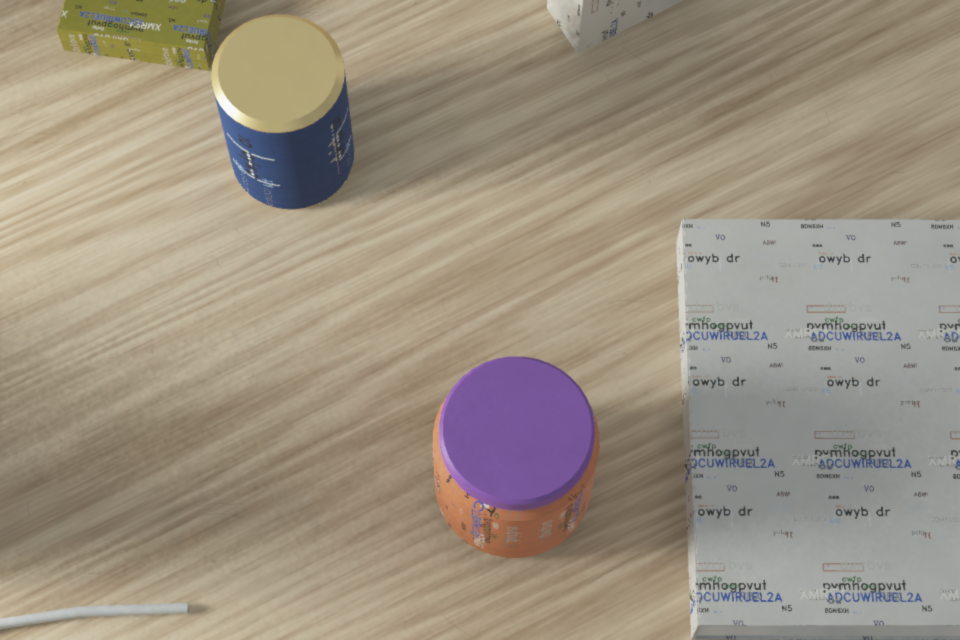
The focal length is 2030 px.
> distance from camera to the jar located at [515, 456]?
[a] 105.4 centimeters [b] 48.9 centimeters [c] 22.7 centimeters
[a] 105.4 centimeters
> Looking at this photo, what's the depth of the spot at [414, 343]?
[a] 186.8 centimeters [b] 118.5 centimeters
[b] 118.5 centimeters
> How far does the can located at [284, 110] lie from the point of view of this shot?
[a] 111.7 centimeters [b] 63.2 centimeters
[a] 111.7 centimeters
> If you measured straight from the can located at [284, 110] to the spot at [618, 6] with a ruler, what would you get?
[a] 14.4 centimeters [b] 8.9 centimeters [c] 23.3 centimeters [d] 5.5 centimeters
[c] 23.3 centimeters
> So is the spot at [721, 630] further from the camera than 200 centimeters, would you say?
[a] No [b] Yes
[a] No
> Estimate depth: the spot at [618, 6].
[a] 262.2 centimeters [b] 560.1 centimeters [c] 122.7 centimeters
[c] 122.7 centimeters
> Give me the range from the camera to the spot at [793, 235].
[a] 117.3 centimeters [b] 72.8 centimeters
[a] 117.3 centimeters
